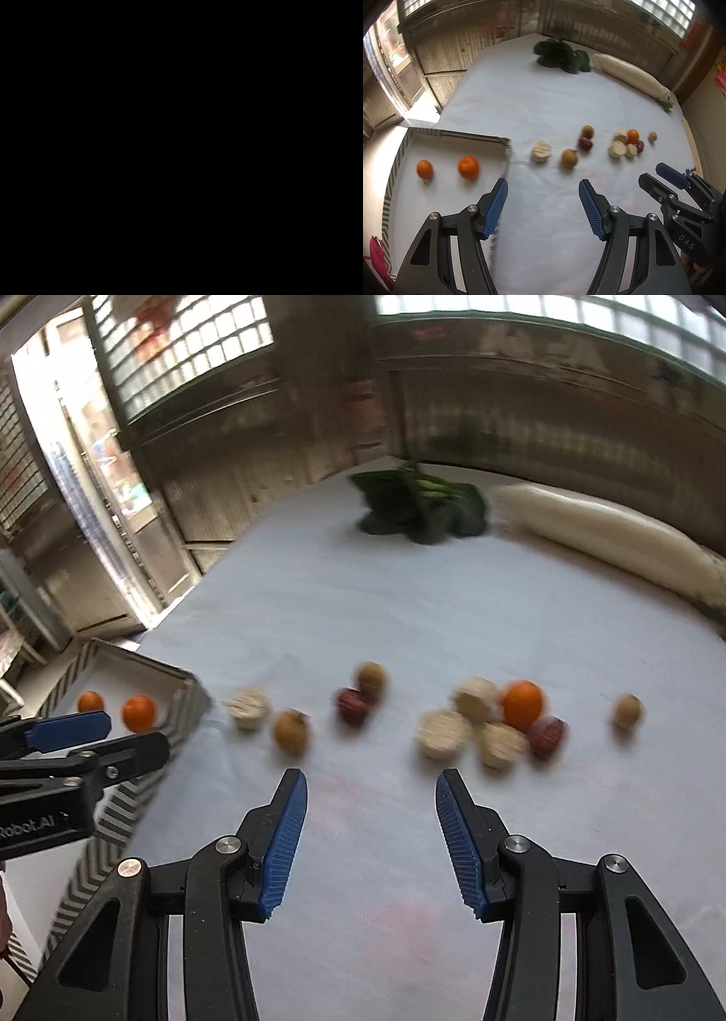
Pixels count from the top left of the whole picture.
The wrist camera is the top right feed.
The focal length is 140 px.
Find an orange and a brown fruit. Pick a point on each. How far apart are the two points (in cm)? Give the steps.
Orange: pixel (633, 135), depth ≈ 23.3 cm
Brown fruit: pixel (569, 157), depth ≈ 19.8 cm
Gap across the image ≈ 14.4 cm
Depth gap = 23.3 - 19.8 = 3.5 cm
Total distance = √(gap across the image² + depth gap²) = √(14.4² + 3.5²) = 14.8 cm
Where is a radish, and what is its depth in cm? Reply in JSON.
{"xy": [628, 72], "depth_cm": 32.1}
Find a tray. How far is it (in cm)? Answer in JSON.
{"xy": [458, 135], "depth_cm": 18.9}
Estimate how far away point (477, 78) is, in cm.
29.5
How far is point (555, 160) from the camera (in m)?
0.219
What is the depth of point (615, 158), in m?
0.233
